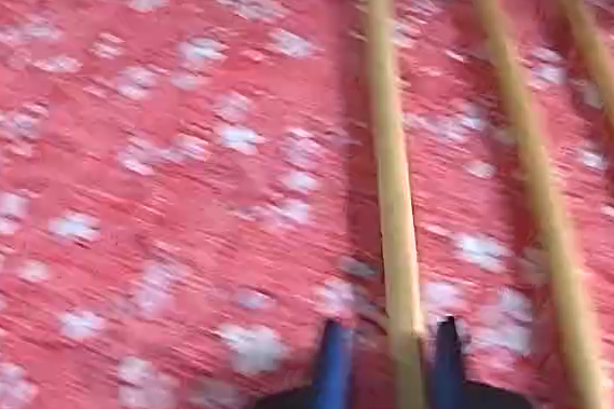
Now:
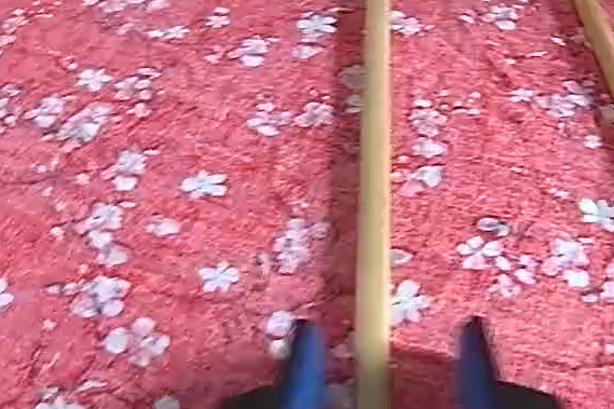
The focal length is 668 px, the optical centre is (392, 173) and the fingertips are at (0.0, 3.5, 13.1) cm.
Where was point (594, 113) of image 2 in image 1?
[487, 138]
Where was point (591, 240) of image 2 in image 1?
[469, 281]
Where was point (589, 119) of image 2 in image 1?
[481, 144]
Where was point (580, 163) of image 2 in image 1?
[465, 195]
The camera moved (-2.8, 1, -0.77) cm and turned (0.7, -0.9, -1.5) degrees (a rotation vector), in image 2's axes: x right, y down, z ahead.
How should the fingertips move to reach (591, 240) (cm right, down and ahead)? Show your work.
In image 1: (469, 281)
Lens distortion: small
Without the rotation = (469, 281) rotated by (-0.7, 0.9, 1.5) degrees = (477, 292)
Shift in x = 477 - 591 = -114 px
Pixels from centre = 477 - 392 = 85 px
Depth = (focal length * move right - pixels from centre * move ahead) / shift = (668 * (-2.8) - 85 * (-0.77)) / (-114) = (-1870.4 - (-65.45)) / (-114) = -1804.95 / (-114) = 15.8 cm
Right of the camera ≈ 4.9 cm
Down from the camera ≈ 1.6 cm
From the fingertips = (right, down, depth) - fingertips = (4.9, 1.6, 15.8) - (0.0, 3.5, 13.1) = (4.9, -1.9, 2.7) cm
If I closed now, would that point be between the fingertips? no
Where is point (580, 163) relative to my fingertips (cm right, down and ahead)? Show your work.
In image 1: (465, 195)
Lens distortion: small
Without the rotation = (465, 195) rotated by (-0.7, 0.9, 1.5) degrees = (475, 205)
Shift in x = 475 - 580 = -105 px
Pixels from centre = 475 - 392 = 83 px
Depth = (focal length * move right - pixels from centre * move ahead) / shift = (668 * (-2.8) - 83 * (-0.77)) / (-105) = (-1870.4 - (-63.91)) / (-105) = -1806.49 / (-105) = 17.2 cm
Right of the camera ≈ 5.0 cm
Down from the camera ≈ -0.3 cm
From the fingertips = (right, down, depth) - fingertips = (5.0, -0.3, 17.2) - (0.0, 3.5, 13.1) = (5.0, -3.8, 4.1) cm
If I closed now, would that point be between the fingertips? no
